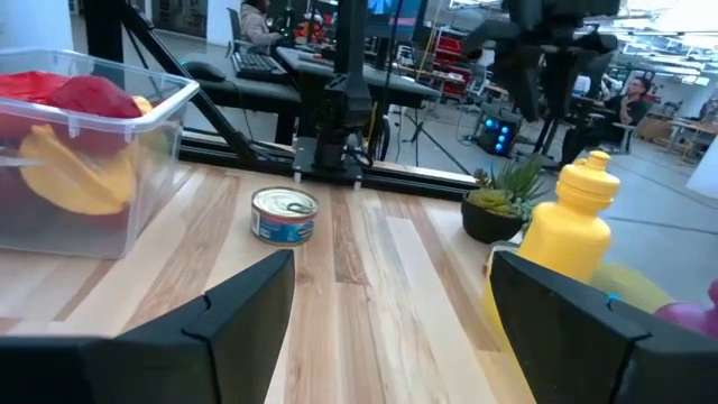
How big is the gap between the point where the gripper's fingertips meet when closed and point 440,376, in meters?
0.25

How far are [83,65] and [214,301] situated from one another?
584mm

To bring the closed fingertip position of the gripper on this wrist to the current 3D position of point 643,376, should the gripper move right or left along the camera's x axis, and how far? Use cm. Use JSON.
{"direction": "right", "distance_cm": 3.4}

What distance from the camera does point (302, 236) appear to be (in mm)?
453

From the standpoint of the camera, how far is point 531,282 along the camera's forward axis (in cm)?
8.5

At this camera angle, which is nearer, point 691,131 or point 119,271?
point 119,271

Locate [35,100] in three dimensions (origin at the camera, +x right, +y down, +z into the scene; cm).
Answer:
(-29.2, -9.3, 32.5)

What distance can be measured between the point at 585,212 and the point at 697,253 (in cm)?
412.5

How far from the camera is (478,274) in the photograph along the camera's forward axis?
1.579 ft

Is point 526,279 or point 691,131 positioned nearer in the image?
point 526,279

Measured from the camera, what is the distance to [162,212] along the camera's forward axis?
46.2cm

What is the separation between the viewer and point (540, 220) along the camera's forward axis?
0.35m

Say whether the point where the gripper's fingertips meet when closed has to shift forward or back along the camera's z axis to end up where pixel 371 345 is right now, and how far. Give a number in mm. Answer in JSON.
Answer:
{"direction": "forward", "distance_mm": 224}

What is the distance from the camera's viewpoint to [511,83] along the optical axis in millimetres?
399

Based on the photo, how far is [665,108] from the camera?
4.86 metres

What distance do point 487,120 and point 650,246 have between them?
7.923 ft

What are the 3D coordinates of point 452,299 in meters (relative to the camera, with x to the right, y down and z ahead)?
(0.107, 0.110, 0.421)

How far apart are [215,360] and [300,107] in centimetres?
102.6

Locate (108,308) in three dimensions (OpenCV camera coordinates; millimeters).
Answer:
(-215, 89, 309)

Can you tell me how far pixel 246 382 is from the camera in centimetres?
7.4

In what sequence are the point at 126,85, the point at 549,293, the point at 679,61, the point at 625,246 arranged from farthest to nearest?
the point at 679,61
the point at 625,246
the point at 126,85
the point at 549,293

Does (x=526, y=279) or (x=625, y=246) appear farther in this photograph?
(x=625, y=246)

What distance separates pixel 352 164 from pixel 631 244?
3.46m

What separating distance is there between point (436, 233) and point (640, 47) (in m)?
5.69

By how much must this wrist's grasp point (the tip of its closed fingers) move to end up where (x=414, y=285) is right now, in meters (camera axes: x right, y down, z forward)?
(0.054, 0.078, 0.322)

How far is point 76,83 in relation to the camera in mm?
307

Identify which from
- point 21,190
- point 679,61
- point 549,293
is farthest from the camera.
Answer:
point 679,61
